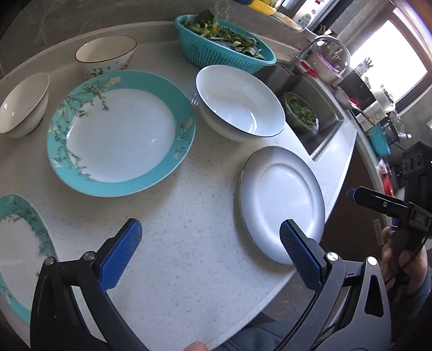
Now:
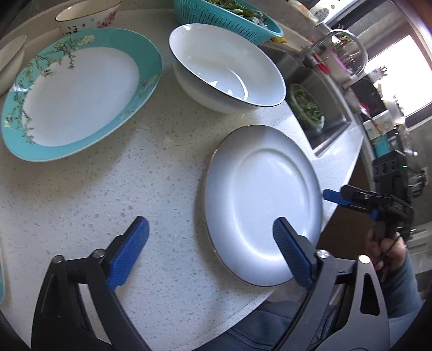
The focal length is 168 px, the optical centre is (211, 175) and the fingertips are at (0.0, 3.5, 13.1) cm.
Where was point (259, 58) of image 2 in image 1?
[261, 90]
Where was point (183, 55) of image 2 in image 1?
[204, 95]
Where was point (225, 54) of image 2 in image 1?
[235, 90]
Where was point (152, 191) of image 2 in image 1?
[203, 206]
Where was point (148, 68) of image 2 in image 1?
[181, 111]
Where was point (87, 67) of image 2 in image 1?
[121, 109]
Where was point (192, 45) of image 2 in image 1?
[209, 85]
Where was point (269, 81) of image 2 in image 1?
[272, 109]
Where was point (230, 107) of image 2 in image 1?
[245, 137]
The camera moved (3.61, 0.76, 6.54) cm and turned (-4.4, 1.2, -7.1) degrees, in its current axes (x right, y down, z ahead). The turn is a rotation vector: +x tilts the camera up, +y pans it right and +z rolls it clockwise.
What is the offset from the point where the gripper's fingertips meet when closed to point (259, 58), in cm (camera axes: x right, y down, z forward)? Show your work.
In image 1: (261, 90)
Lens distortion: too large to triangulate
Estimated depth ≈ 22.2 cm
Right of the camera ≈ 8.0 cm
Down from the camera ≈ -19.4 cm
Offset = (right, down, depth) − fingertips = (8.0, -19.4, 22.2) − (0.0, 3.5, 13.1) = (8.0, -22.9, 9.1) cm
Would the fingertips close on that exact spot? no
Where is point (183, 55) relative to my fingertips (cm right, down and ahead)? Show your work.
In image 1: (204, 95)
Lens distortion: too large to triangulate
Estimated depth ≈ 18.8 cm
Right of the camera ≈ -3.9 cm
Down from the camera ≈ -16.7 cm
Offset = (right, down, depth) − fingertips = (-3.9, -16.7, 18.8) − (0.0, 3.5, 13.1) = (-3.9, -20.2, 5.7) cm
Would the fingertips close on that exact spot? no
